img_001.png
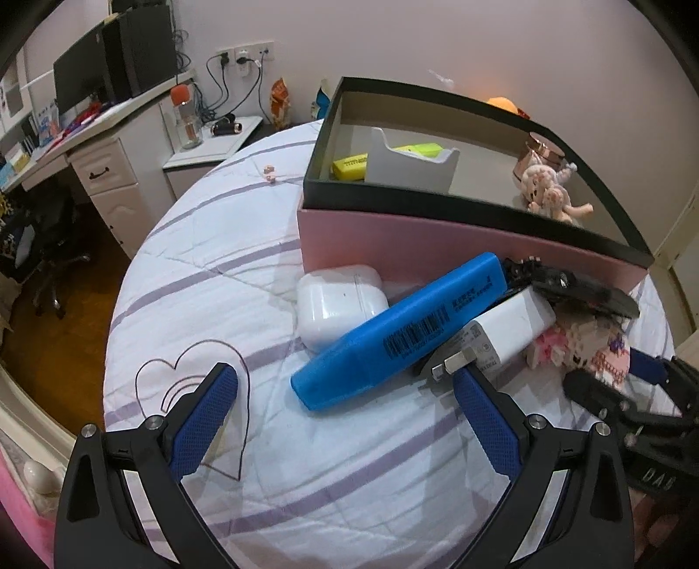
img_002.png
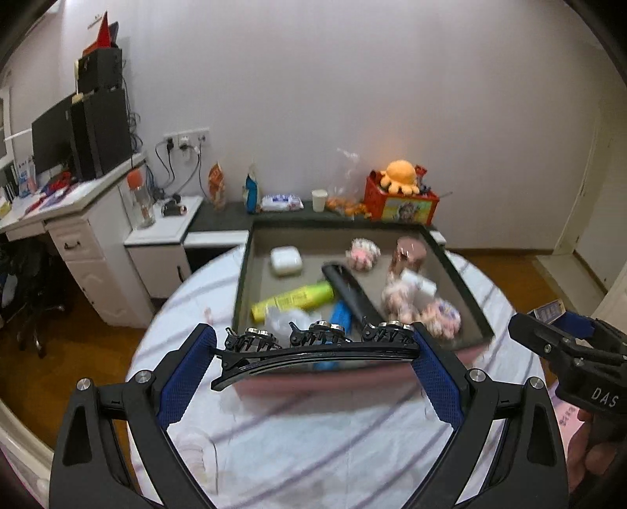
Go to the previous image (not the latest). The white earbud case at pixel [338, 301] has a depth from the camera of 12.0 cm.
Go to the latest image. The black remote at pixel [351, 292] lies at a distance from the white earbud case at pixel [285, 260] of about 10.3 cm.
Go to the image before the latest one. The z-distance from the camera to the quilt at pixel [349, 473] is 9.1 cm.
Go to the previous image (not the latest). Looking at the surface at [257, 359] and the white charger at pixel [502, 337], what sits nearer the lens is the white charger at pixel [502, 337].
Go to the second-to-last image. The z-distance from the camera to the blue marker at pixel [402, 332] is 10.0 cm.
